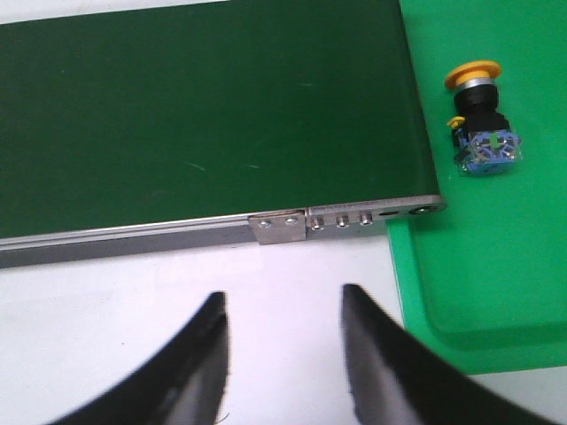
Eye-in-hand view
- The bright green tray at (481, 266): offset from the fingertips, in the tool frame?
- 13.2 cm right, 7.4 cm down, 16.7 cm forward
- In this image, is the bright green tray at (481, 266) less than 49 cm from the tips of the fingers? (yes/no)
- Yes
